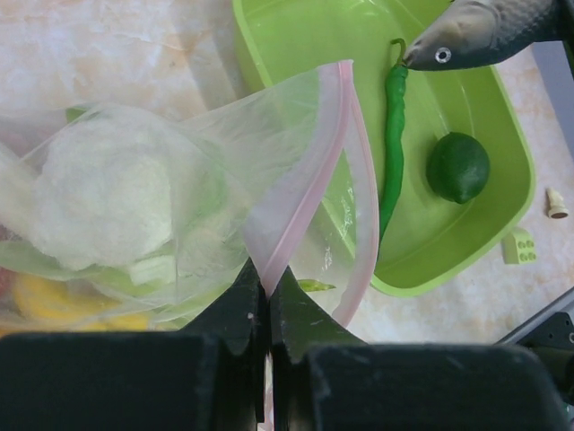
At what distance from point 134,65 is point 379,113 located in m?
0.285

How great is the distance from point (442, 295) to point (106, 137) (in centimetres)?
41.6

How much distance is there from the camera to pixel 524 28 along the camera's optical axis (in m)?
0.267

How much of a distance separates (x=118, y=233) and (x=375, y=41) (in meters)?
0.397

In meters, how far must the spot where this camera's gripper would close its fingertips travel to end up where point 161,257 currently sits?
0.151

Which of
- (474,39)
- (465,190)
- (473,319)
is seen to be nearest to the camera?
(474,39)

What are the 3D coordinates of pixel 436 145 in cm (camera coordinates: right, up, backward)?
(18.0, 8.4, -47.6)

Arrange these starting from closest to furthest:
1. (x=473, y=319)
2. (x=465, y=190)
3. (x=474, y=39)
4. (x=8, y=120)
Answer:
(x=474, y=39) < (x=8, y=120) < (x=465, y=190) < (x=473, y=319)

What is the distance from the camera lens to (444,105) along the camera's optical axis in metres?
0.509

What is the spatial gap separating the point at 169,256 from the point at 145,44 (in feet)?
0.754

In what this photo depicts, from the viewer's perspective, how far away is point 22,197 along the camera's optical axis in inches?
10.34

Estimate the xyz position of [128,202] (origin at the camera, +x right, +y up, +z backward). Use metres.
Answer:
(-0.108, 0.009, -0.258)

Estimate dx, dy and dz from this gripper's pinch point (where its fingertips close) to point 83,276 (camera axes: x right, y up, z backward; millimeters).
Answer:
(-142, -25, -128)

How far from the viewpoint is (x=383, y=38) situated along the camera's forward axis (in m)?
0.496

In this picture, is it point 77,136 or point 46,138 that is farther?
point 46,138

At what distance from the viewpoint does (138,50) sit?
372 millimetres

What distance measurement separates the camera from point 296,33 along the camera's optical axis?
446 millimetres

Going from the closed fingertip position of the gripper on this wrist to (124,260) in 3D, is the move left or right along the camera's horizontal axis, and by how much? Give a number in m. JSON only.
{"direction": "left", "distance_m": 0.106}

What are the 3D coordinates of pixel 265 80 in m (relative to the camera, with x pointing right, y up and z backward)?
(-0.019, 0.117, -0.335)

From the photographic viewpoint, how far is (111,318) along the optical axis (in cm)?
28.7

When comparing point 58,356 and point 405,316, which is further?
point 405,316

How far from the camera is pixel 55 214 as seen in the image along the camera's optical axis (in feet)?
0.850

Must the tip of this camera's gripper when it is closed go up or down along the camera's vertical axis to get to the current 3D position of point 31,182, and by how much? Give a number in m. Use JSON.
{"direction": "up", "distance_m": 0.043}

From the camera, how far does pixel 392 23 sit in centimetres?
50.1

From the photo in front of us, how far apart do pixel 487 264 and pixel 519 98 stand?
0.263 metres

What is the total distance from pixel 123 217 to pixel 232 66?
0.228 metres

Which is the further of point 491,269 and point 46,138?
point 491,269
